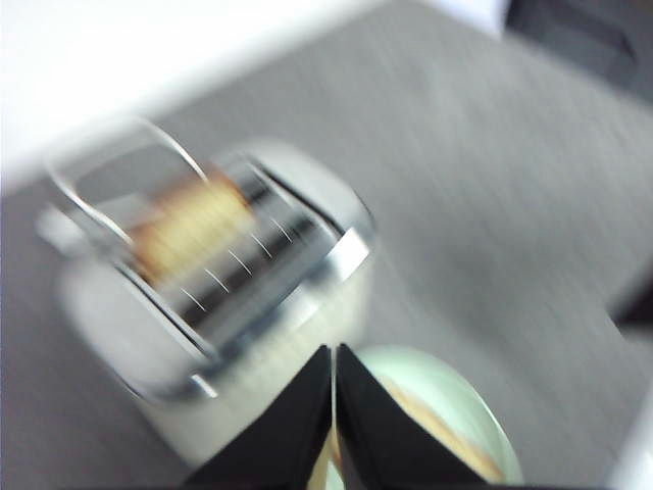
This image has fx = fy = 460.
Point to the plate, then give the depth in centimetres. (454, 393), 50.7 cm
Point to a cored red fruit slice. I can't find the cored red fruit slice in this picture.
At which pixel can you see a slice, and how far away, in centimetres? (189, 225), 38.0 cm
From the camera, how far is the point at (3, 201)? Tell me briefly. Seen from the camera, the point at (3, 201) lies at a depth of 64.1 cm.
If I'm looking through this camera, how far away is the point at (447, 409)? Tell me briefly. The point at (447, 409) appears at a camera distance of 49.4 cm.
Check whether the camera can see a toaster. Yes.
